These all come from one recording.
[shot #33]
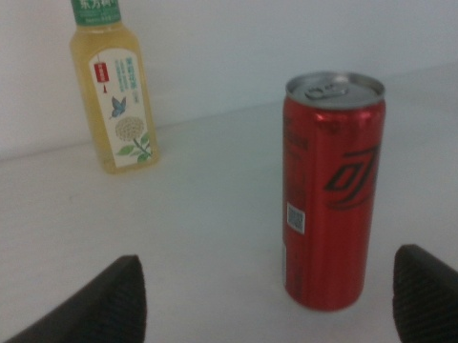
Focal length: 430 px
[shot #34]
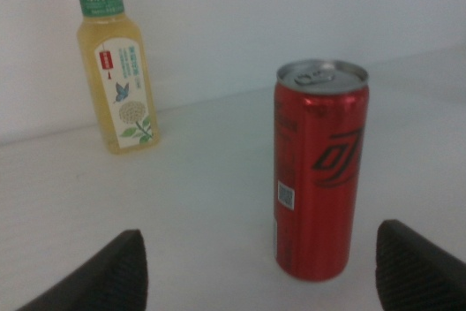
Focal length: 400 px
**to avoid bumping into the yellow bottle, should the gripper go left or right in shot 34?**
right

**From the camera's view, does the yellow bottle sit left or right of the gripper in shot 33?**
left

